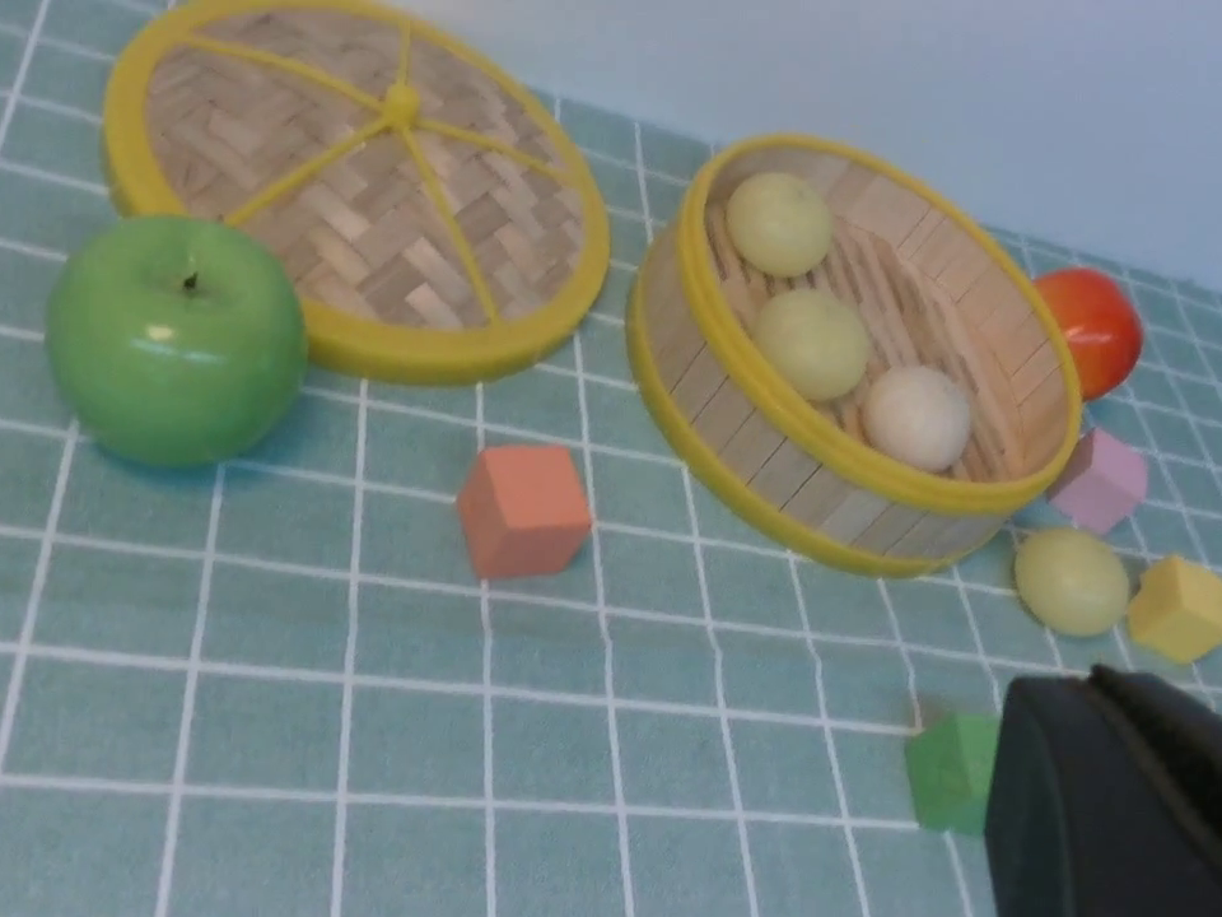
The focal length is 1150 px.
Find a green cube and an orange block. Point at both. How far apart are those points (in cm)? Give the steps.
Green cube: pixel (956, 746), depth ≈ 45.9 cm
Orange block: pixel (519, 504), depth ≈ 42.4 cm
Gap in the image plane ≈ 19.6 cm
Depth gap = 45.9 - 42.4 = 3.5 cm
Straight-line distance = √(gap in the image plane² + depth gap²) = √(19.6² + 3.5²) = 19.9 cm
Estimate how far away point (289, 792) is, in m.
0.359
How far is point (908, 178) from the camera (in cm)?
62.0
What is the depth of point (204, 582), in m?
0.387
